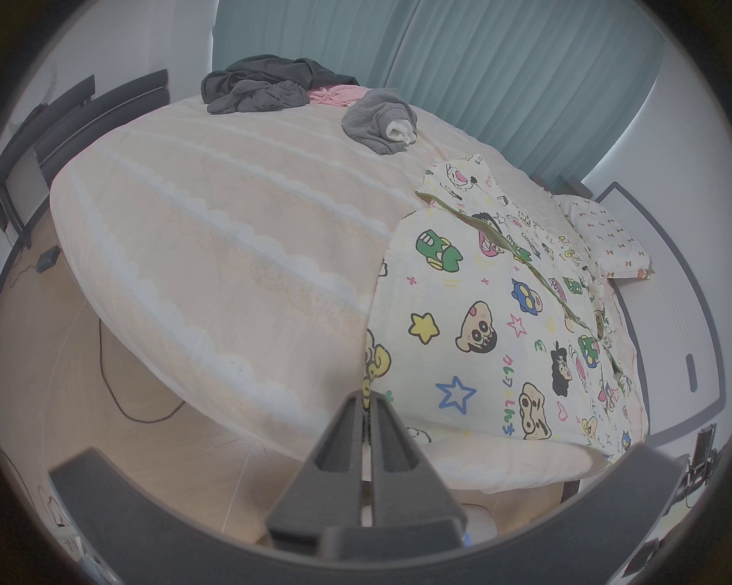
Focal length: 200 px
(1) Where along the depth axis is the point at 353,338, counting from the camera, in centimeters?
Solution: 11.8 cm from the camera.
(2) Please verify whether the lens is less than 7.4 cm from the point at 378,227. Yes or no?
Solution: no
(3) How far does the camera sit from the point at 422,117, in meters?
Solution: It's 0.677 m away.
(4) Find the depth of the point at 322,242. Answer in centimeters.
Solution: It's about 14.8 cm away.
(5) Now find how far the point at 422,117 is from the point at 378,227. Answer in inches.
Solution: Best guess: 35.9 in.
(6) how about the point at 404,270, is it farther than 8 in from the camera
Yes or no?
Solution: no
